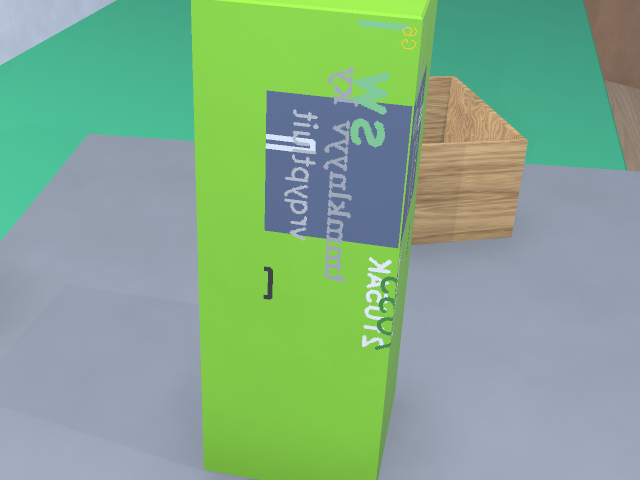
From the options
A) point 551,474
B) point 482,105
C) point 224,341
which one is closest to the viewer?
point 224,341

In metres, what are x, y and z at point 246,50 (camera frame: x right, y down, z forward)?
(-0.023, -0.060, 0.274)

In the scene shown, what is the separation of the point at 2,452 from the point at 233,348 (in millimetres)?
120

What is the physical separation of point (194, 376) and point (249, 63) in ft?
0.633

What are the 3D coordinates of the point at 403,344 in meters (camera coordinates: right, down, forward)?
(0.043, 0.054, 0.451)

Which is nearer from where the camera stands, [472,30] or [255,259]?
[255,259]

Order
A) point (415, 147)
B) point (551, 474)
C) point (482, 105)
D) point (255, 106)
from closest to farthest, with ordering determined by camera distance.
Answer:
point (255, 106)
point (415, 147)
point (551, 474)
point (482, 105)

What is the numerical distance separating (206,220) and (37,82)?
538 mm

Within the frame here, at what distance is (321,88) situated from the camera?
10.82 inches

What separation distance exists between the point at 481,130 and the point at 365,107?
0.325 meters

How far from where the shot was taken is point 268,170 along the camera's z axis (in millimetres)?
292

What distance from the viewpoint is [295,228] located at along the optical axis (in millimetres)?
301

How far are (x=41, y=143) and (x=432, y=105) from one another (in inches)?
11.70

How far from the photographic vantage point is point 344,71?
10.66 inches

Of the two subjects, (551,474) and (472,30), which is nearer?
(551,474)

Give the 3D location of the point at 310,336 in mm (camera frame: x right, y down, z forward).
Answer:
(-4, 36, 321)

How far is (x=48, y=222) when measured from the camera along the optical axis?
1.804 ft

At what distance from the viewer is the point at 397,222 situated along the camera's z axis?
292 millimetres

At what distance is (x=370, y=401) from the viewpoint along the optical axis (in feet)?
1.082

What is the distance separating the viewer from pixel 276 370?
0.332 meters

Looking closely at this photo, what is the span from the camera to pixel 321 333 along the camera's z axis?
1.048 ft

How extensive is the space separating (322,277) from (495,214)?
0.266m

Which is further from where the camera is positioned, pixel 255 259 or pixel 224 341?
pixel 224 341
